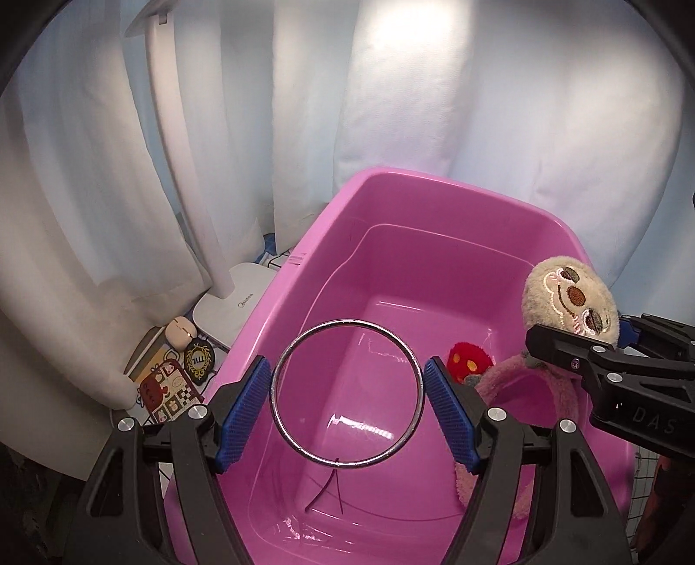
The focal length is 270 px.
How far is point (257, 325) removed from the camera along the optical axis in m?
0.133

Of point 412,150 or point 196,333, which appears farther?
point 196,333

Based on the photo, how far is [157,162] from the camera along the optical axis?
19.9cm

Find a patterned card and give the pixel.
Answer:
(167, 393)

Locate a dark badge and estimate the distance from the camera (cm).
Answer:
[199, 359], 30.8 cm

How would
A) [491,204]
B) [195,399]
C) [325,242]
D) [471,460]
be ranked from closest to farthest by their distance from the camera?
1. [471,460]
2. [325,242]
3. [491,204]
4. [195,399]

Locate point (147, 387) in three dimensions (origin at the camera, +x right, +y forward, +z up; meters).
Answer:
(-0.274, 0.269, -0.132)

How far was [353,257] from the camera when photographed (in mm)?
266

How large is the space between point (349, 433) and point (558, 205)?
343 mm

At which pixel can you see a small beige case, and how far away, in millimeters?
(182, 332), 319 millimeters

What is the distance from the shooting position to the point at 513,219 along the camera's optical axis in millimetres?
246

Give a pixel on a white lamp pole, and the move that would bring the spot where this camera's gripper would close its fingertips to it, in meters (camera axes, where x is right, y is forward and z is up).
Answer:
(187, 173), offset (-0.164, 0.088, 0.154)

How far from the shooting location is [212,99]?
0.214 meters

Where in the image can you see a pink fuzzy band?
(516,383)

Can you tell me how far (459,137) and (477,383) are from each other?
0.265 m

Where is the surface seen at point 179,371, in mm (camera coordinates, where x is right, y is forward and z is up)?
(-225, 293, -108)

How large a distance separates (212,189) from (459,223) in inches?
11.60

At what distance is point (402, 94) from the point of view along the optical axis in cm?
19.2

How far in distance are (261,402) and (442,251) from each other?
10.55 inches

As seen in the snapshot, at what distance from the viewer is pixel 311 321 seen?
0.192 m

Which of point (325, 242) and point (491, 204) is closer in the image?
point (325, 242)

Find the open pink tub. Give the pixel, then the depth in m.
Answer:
[434,208], 0.272 m

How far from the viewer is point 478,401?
79mm
